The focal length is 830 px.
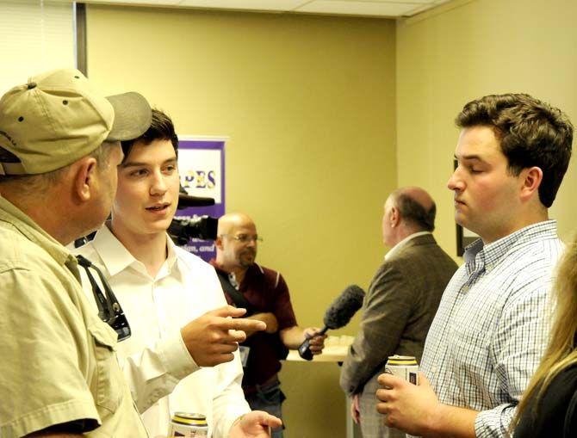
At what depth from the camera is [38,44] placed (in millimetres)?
5258

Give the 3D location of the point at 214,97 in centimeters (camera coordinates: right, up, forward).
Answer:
(-50, 81, 554)

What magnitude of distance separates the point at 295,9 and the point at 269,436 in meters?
3.90

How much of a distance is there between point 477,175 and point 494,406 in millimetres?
584

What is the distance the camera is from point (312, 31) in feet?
18.6

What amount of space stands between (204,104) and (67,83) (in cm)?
409

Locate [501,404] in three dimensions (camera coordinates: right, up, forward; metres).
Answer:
(0.50, -0.44, 1.95)

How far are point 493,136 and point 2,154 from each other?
1274 millimetres

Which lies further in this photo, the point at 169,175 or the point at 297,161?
the point at 297,161

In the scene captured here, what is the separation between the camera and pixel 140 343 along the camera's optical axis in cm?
205

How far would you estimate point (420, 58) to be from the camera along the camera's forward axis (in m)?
5.56

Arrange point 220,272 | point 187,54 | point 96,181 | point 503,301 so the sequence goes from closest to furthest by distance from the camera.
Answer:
point 96,181 < point 503,301 < point 220,272 < point 187,54

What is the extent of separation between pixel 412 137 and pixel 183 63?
1627mm

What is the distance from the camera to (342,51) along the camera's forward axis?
5746 mm

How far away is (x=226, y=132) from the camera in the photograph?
18.2 feet

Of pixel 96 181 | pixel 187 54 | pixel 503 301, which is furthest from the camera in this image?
pixel 187 54

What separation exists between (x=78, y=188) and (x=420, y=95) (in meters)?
4.36

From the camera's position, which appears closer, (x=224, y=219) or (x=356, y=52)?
(x=224, y=219)

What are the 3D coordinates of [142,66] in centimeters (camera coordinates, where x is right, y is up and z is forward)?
(-95, 99, 538)

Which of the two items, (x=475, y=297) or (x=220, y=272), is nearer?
(x=475, y=297)

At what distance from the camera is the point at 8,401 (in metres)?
1.24

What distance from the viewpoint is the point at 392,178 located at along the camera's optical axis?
19.3 feet

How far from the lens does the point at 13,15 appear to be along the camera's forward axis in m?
5.21
